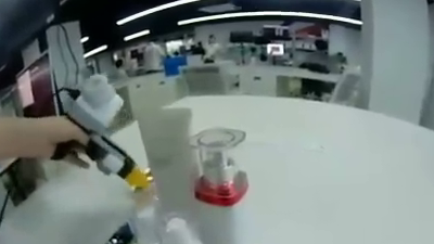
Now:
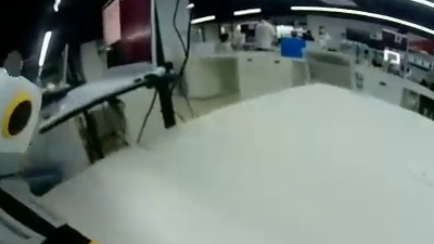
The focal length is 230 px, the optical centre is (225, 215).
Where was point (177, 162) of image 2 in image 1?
[80, 175]
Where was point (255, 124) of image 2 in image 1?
[125, 143]
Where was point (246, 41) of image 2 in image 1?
[138, 65]
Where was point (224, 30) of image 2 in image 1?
[117, 58]
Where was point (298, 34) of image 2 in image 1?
[187, 47]
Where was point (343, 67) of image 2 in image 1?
[216, 75]
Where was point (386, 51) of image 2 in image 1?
[269, 45]
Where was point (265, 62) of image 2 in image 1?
[151, 85]
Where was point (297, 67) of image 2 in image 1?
[180, 83]
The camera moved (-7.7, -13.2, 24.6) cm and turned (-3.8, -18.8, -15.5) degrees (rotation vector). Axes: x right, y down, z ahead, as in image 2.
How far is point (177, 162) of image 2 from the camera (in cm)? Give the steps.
Match in image 1: (80, 175)
Lens distortion: too large to triangulate
Estimated depth: about 34.7 cm
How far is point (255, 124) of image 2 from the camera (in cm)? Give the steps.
Match in image 1: (125, 143)
Lens distortion: too large to triangulate
Estimated depth: about 44.3 cm
